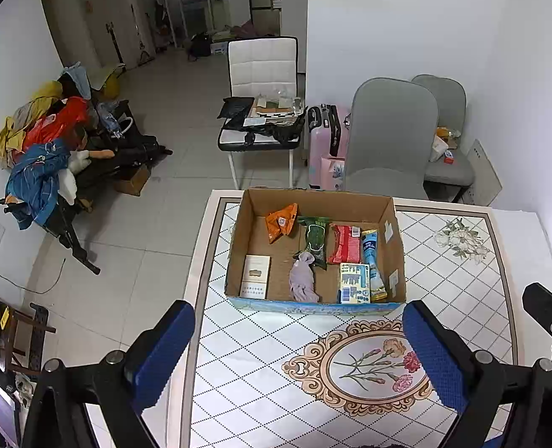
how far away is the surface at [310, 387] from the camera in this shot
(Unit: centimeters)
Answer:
45.9
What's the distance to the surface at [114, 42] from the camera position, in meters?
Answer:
3.095
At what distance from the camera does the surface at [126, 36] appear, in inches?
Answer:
121.9
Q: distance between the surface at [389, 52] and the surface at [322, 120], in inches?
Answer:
21.7
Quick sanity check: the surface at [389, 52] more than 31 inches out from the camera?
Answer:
Yes.
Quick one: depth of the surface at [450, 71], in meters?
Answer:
1.019
